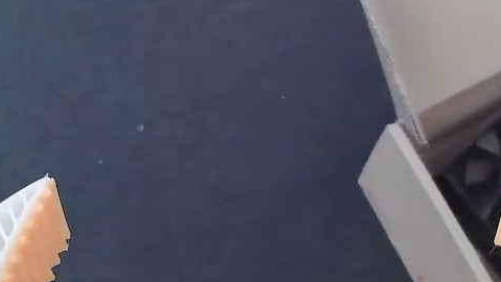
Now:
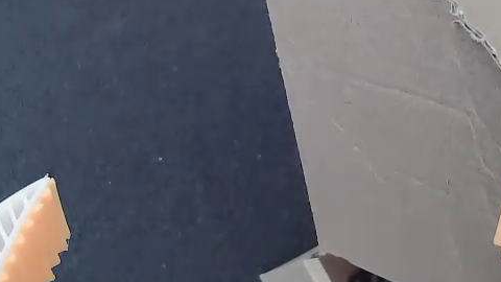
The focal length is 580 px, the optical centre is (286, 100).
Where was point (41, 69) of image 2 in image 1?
[181, 38]
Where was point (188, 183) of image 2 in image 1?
[300, 114]
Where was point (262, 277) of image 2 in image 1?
[359, 179]
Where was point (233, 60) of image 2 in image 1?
[330, 28]
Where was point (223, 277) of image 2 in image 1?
[329, 182]
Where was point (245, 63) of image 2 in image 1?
[339, 30]
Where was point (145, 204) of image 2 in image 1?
[268, 130]
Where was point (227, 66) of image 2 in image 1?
[325, 33]
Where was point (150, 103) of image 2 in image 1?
[269, 60]
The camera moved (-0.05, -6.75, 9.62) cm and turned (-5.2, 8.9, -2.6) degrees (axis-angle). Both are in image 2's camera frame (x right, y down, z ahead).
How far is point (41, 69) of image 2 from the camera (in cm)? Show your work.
Same point in image 1: (181, 38)
Lens distortion: too large to triangulate
Depth by eye ≈ 28.4 cm
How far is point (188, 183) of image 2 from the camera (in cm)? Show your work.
Same point in image 1: (300, 114)
Lens distortion: small
Corrected for the turn = (300, 114) rotated by (5.2, -8.9, 2.6) degrees = (210, 60)
Disparity in y = 60 - 183 = -123 px
Pixels from centre = 60 - 100 = -40 px
Depth = (focal length × move down - pixels from centre × move ahead) / disparity = (580 × (-6.75) - (-40) × 9.62) / (-123) = (-3915 - (-384.8)) / (-123) = -3530.2 / (-123) = 28.7 cm
